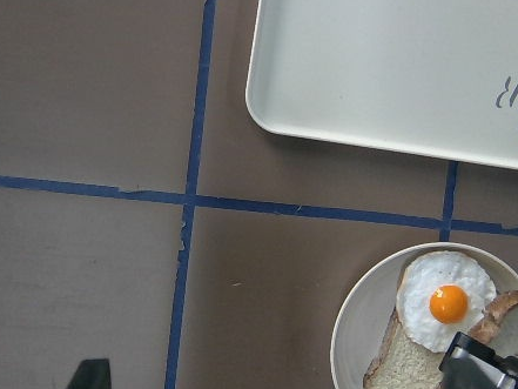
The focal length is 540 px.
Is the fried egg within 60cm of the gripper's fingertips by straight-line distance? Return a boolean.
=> true
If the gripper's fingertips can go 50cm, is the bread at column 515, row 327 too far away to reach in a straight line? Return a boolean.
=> false
